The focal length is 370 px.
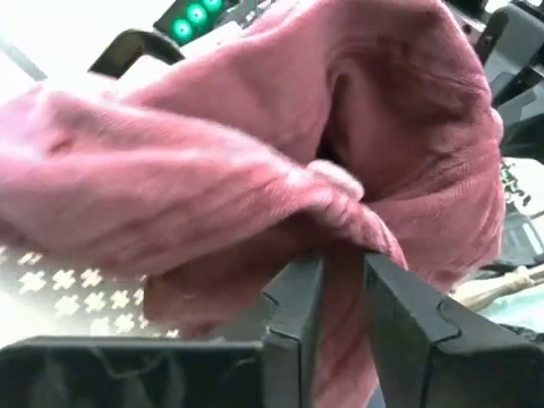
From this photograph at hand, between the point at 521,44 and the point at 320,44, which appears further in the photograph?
the point at 521,44

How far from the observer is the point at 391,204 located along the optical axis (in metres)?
0.118

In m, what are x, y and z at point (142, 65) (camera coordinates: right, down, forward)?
(-0.161, -0.174, 0.478)

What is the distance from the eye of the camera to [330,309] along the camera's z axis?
0.351 ft

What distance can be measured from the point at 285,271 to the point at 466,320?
41mm

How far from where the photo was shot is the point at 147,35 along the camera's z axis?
459 millimetres

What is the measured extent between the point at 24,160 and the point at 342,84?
0.322 ft

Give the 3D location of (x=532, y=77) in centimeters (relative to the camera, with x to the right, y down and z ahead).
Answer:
(13.3, -6.5, 17.5)

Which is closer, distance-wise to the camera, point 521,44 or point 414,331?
point 414,331

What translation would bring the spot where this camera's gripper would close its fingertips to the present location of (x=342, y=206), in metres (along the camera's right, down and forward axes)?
(-0.002, -0.019, -0.011)

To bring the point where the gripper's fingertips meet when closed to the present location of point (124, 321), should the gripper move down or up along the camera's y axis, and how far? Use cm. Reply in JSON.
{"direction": "down", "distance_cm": 3.3}

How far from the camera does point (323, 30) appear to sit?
114 millimetres

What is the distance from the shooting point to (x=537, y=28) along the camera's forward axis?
0.163 meters

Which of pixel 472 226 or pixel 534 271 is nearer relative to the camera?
pixel 472 226

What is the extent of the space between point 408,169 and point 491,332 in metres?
0.075

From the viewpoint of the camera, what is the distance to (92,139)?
4.37 inches

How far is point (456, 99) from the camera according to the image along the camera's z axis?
0.114m

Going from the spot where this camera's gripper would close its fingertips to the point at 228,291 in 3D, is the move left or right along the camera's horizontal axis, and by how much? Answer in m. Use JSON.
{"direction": "left", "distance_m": 0.035}

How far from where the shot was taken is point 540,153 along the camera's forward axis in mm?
183

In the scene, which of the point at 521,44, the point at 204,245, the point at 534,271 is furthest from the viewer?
the point at 534,271

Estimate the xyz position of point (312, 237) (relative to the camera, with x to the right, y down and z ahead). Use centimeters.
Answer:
(1.2, 1.0, 10.7)

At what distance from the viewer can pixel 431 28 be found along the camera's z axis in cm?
10.9

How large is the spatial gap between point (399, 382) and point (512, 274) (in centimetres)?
71.8

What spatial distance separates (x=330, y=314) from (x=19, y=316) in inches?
4.69

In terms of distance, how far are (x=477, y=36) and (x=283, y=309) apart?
20.8 centimetres

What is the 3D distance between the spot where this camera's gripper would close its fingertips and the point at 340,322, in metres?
0.015

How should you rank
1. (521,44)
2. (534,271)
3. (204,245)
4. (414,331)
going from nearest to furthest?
(414,331) → (204,245) → (521,44) → (534,271)
